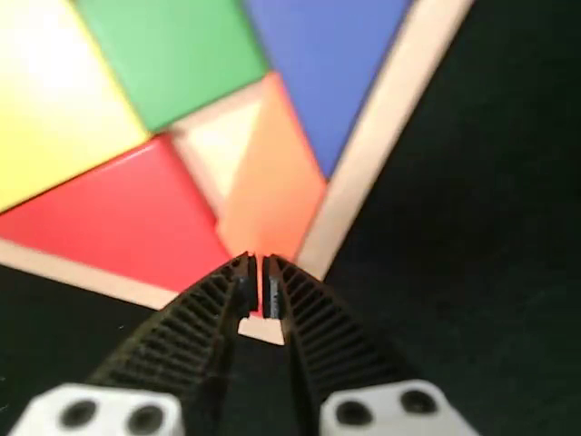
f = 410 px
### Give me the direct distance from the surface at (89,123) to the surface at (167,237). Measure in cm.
4.0 centimetres

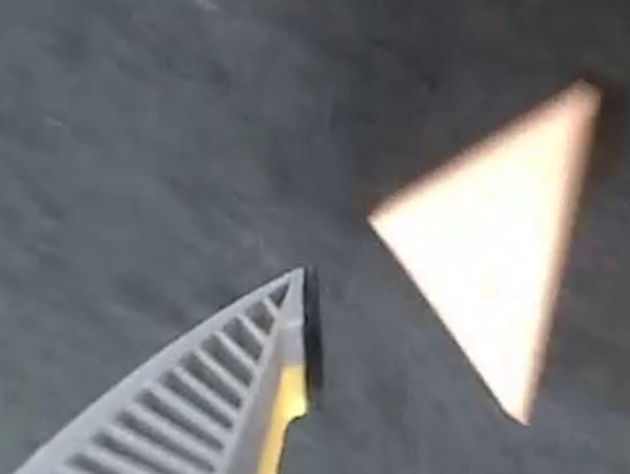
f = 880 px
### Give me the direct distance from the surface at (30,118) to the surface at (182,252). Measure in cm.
3.7 centimetres

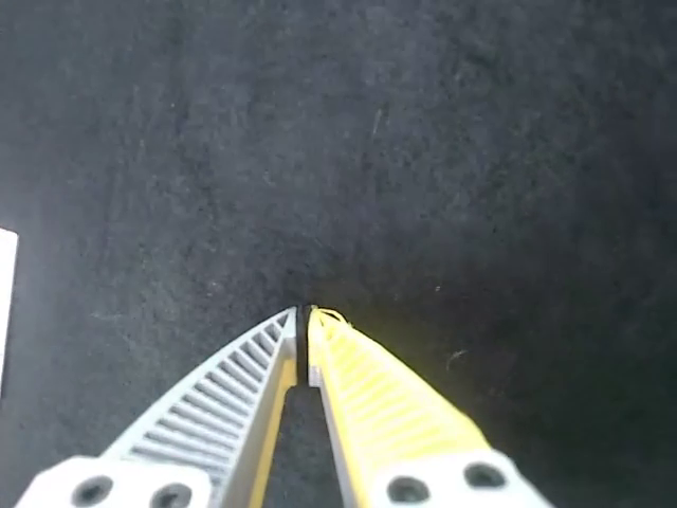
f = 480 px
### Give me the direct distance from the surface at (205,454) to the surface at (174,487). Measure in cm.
1.1 centimetres

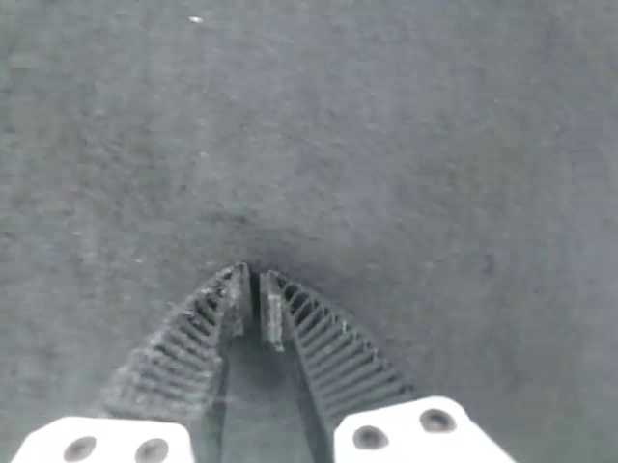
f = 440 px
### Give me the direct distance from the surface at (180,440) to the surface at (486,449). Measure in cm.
5.0 centimetres

